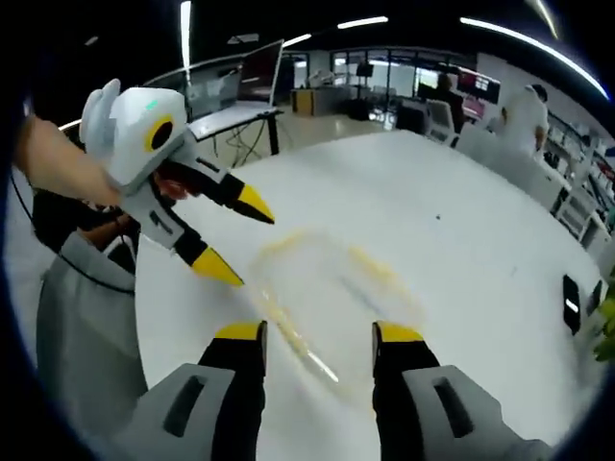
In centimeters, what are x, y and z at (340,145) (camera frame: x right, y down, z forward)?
(8.7, -31.9, 68.4)

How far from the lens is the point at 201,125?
56.3cm

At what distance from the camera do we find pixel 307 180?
1.605ft

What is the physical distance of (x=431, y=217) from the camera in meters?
0.374

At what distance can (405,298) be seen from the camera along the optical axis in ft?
0.818

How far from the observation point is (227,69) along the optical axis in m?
3.274

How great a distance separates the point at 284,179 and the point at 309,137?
2921mm

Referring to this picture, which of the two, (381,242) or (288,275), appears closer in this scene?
(288,275)

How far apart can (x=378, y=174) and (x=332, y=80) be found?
17.036ft

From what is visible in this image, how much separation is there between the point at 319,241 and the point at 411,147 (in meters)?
0.642

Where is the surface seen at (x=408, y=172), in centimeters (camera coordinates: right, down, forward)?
(26.6, -17.8, 52.7)

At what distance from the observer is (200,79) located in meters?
3.180

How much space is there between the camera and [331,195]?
17.07 inches

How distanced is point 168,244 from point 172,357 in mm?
180

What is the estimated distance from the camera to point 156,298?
0.807ft

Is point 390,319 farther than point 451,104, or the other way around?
point 451,104

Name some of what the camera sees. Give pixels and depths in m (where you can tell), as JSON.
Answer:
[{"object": "grey chair", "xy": [82, 317]}, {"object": "phone", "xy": [571, 305]}, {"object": "container", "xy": [332, 288], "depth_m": 0.268}]

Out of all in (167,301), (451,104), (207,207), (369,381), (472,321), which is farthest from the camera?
(451,104)
